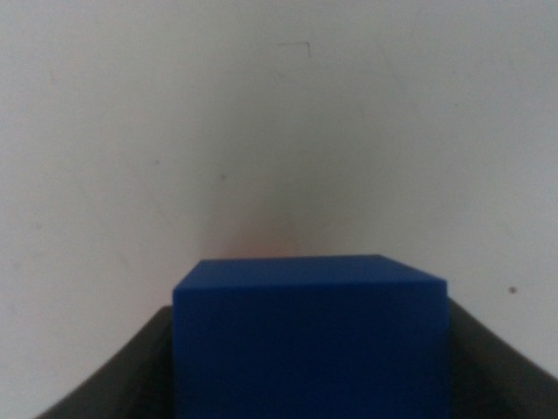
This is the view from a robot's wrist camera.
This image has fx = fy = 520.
Query: Which one is less deep in the scene, pixel (174, 157) or the blue cube at (310, 339)?
Result: the blue cube at (310, 339)
Query: Depth reading at pixel (430, 238)? [cm]
Result: around 24 cm
Query: What depth would a depth sensor at the camera report for pixel (194, 112)? [cm]
Result: around 23 cm
Query: Guess how far pixel (372, 120) is from the lens. [cm]
Result: around 23 cm
Query: What's the z-distance of pixel (536, 119) from the camera? [cm]
Result: around 24 cm
Query: Need depth of pixel (180, 19) from the camera. [cm]
Result: around 23 cm
